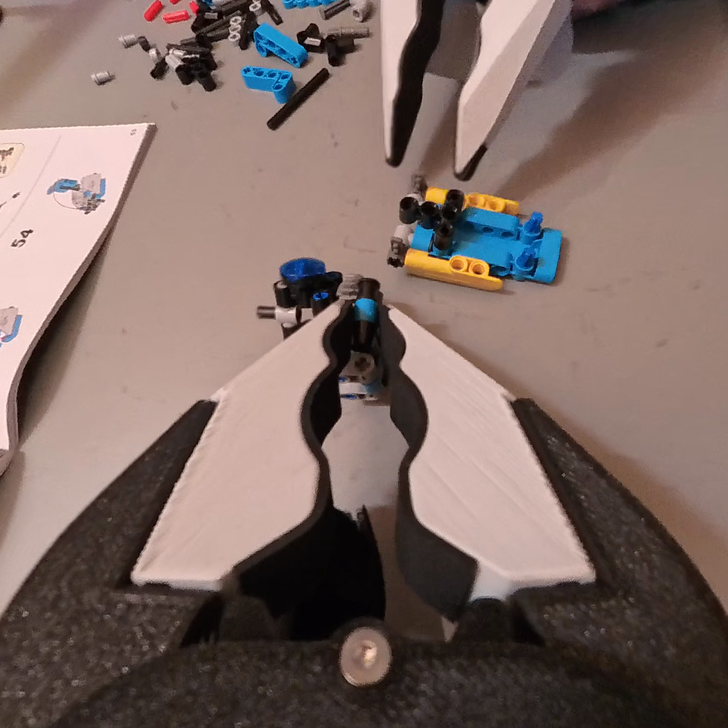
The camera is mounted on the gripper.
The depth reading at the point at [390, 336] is 125 mm.
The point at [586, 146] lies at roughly 204 mm from the camera.
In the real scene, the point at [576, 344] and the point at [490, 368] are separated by 32 mm, point to point.
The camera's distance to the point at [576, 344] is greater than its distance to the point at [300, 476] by 91 mm.
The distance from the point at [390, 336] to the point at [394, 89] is 118 mm.
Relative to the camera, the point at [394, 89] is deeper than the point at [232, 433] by 96 mm.
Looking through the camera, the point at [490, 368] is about 172 mm away.
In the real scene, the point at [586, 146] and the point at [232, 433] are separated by 202 mm, point to point.
